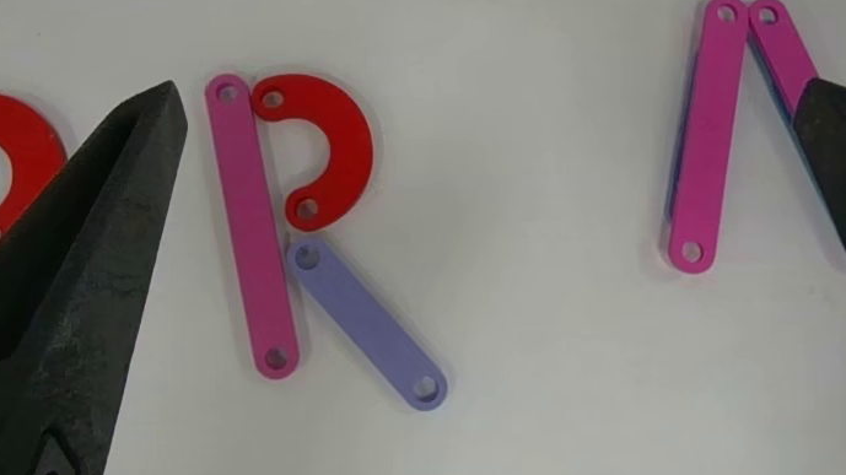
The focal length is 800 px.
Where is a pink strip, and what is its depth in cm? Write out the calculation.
Pixel: (232, 124)
Opposite edges: (225, 76), (280, 377)
Size in the image = √((280 − 225)² + (377 − 76)²) = 306 px
True size ≈ 13.0 cm
Depth = focal length × true size ÷ size in the image = 800 × 13.0 ÷ 306 = 34.0 cm
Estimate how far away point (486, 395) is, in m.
0.325
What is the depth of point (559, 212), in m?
0.348
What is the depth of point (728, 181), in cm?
36.0
